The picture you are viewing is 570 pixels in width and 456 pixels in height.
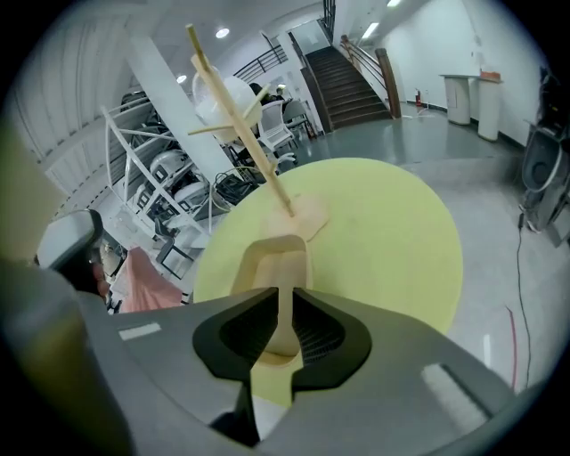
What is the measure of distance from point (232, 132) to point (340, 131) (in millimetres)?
2602

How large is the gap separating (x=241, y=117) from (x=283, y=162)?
1945 mm

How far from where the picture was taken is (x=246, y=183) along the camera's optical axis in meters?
1.205

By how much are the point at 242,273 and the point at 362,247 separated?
0.199m

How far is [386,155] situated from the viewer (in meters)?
1.077

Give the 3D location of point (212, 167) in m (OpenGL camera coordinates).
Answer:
(-0.752, 0.585, -1.212)

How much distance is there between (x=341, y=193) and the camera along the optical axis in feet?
0.944

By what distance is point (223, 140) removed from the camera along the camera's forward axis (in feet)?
0.685

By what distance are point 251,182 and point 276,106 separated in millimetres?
1006

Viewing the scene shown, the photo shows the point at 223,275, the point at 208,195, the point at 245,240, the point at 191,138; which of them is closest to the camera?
the point at 223,275

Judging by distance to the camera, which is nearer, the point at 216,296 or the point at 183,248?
the point at 216,296

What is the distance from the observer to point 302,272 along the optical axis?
7.99 inches

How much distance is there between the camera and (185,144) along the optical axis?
1.002m

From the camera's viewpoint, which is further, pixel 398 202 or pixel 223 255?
pixel 223 255

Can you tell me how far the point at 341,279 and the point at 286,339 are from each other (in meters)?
0.111

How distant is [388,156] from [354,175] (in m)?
1.238

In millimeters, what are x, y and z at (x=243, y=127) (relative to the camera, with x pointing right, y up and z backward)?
(-65, 148, -174)

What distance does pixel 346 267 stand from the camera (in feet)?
0.589

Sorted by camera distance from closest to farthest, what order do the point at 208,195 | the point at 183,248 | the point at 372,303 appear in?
1. the point at 372,303
2. the point at 208,195
3. the point at 183,248

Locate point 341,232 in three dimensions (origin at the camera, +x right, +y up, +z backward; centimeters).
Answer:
(9.5, -1.2, -22.3)

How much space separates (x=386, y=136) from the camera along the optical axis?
1.316 meters

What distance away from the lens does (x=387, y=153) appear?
1.083 m

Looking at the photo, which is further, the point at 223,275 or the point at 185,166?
the point at 185,166
